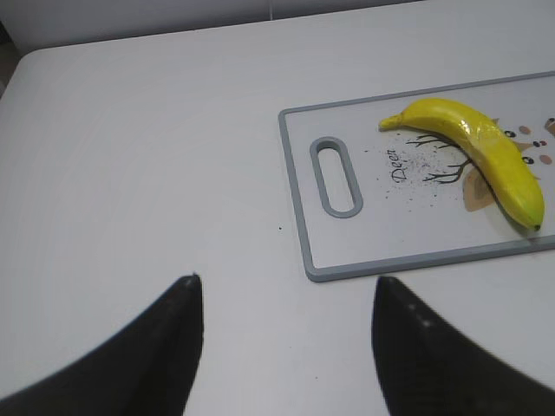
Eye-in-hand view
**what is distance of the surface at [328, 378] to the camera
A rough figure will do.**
~32 cm

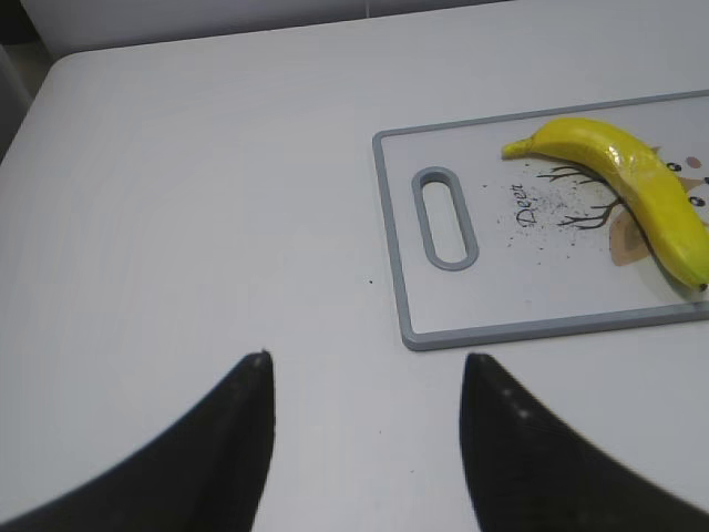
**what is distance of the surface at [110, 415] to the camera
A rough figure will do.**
~36 cm

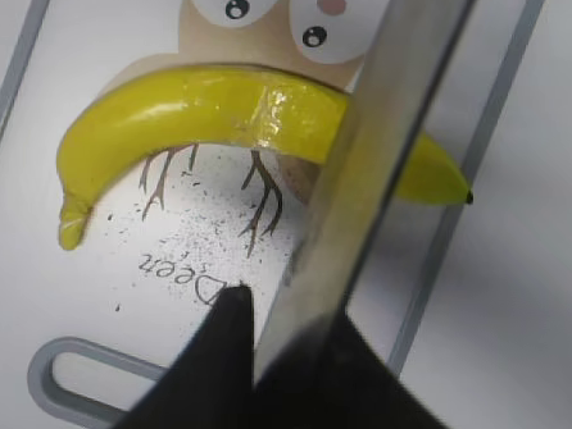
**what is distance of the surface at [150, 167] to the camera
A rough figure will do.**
~29 cm

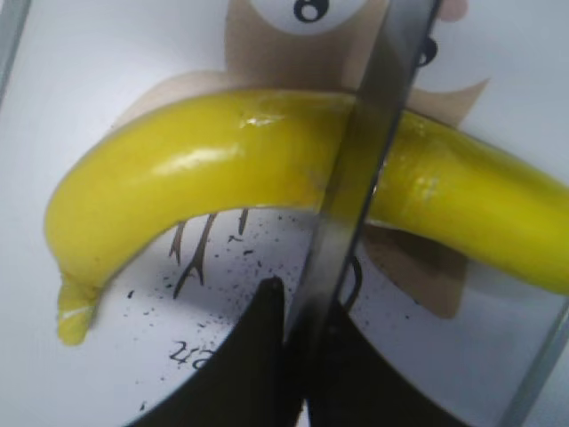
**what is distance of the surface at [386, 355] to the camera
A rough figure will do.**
~16 cm

